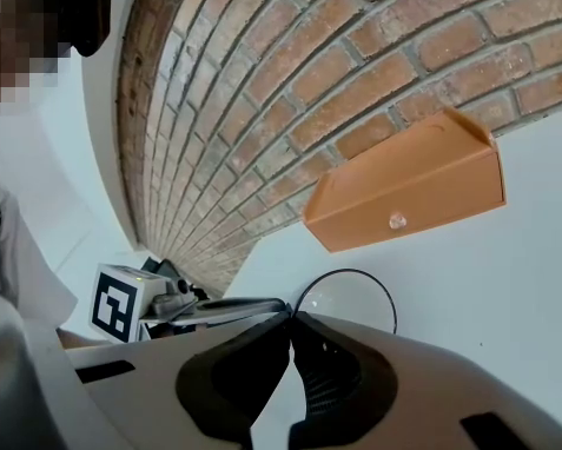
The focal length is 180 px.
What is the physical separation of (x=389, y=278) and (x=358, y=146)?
0.219 m

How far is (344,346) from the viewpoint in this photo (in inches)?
2.51

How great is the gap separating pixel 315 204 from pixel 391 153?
0.441ft

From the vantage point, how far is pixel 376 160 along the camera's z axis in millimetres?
231

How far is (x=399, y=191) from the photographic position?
0.524ft

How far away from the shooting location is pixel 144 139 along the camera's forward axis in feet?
1.683

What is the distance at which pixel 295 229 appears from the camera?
455 mm

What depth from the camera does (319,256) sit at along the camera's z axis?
0.300 metres

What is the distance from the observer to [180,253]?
53.08 inches

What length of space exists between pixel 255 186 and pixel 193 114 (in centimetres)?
23.4

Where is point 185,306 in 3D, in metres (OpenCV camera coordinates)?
(-0.099, 0.084, 0.163)

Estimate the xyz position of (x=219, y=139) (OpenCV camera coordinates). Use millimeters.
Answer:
(-147, -203, 391)

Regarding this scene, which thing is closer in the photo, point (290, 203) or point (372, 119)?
point (372, 119)

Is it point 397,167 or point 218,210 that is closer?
point 397,167

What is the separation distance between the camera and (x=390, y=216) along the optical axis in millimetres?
183

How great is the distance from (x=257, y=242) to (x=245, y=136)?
1.164ft

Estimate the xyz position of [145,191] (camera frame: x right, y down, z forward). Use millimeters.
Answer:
(-714, -177, 812)

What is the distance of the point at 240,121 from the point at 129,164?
741mm

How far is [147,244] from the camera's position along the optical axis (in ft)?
6.254

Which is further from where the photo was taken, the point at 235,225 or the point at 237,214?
the point at 235,225

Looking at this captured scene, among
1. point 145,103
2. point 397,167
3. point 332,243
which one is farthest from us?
point 145,103

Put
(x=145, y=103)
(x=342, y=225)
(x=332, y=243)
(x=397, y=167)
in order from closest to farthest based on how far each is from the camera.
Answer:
(x=397, y=167) < (x=342, y=225) < (x=332, y=243) < (x=145, y=103)

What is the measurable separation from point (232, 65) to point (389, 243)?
15.36 inches
